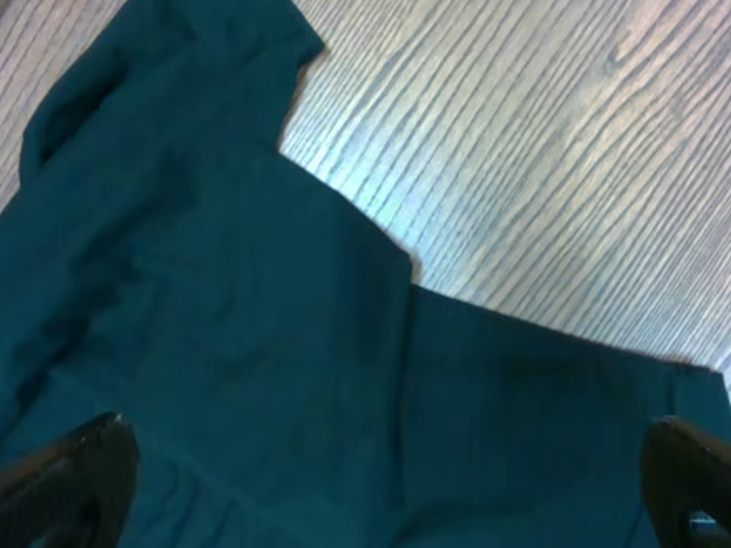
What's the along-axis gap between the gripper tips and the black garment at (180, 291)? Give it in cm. 24.7 centimetres
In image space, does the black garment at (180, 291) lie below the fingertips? no
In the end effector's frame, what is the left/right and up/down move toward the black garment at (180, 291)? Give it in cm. left 14.2 centimetres, then down 10.8 centimetres
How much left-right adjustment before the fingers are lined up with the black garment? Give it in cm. left 14.2 centimetres
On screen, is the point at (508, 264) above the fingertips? yes
